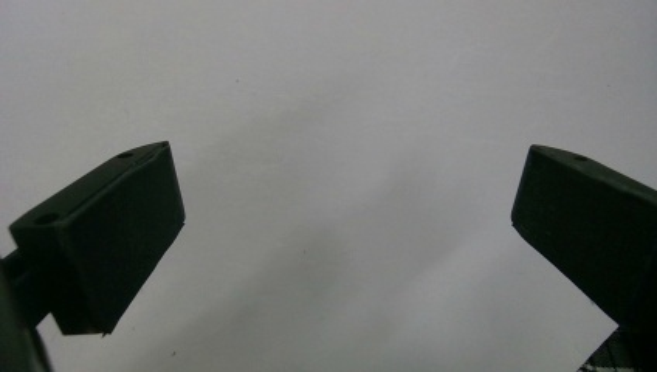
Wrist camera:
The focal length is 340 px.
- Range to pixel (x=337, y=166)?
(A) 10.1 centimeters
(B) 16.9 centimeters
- (B)
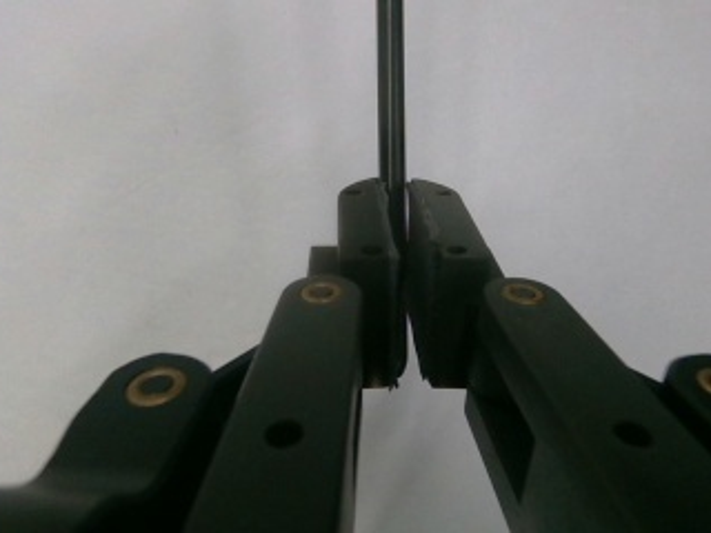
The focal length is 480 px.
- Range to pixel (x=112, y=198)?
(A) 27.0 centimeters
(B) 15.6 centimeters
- (B)
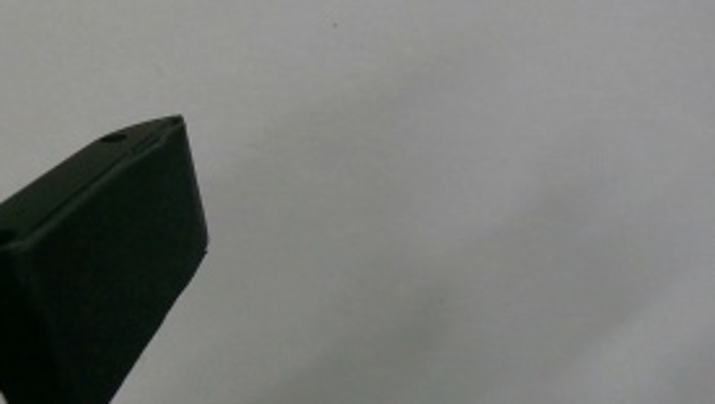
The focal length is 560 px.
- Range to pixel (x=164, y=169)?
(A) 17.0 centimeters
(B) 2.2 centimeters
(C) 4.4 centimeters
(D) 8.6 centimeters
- (D)
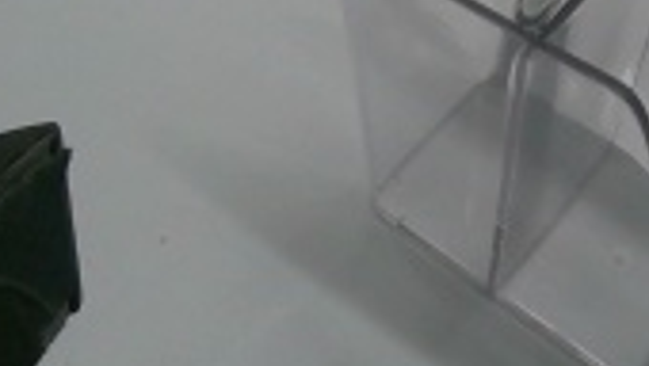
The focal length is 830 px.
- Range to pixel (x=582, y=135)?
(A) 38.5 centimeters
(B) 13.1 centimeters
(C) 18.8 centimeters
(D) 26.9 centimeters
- (B)
